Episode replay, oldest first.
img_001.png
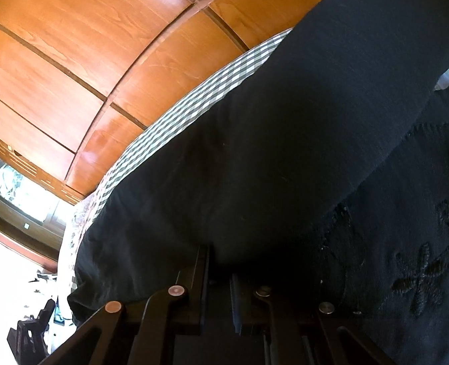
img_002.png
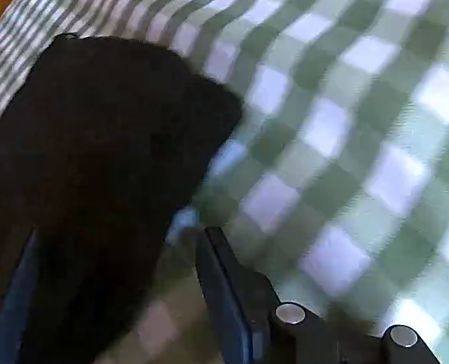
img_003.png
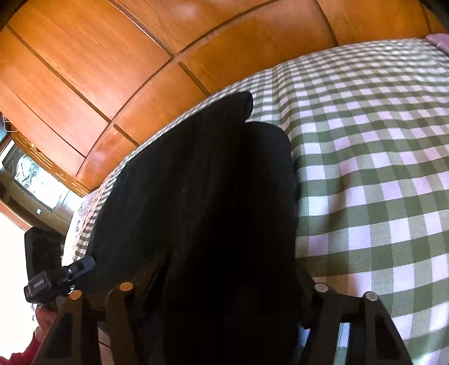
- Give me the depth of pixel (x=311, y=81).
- 233 mm.
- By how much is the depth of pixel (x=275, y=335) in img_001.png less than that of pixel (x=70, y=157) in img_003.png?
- 758 mm.
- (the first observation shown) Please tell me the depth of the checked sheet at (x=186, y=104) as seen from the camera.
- 397 mm.
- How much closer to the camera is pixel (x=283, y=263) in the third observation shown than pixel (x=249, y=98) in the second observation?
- 67 mm.
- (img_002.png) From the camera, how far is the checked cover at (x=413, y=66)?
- 119 mm.
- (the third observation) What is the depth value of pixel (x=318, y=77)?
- 232 mm.
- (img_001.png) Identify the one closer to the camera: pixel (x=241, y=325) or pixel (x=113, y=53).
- Pixel (x=241, y=325).
